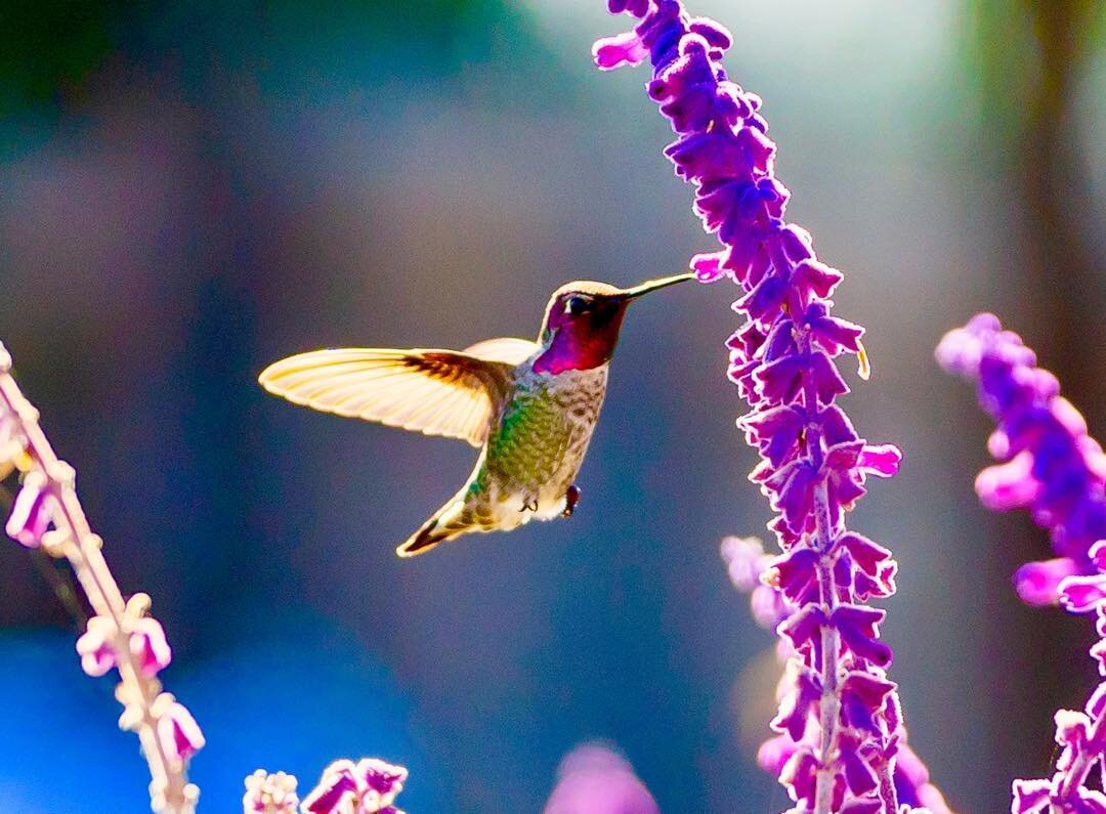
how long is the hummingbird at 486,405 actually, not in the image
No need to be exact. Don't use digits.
Four inches
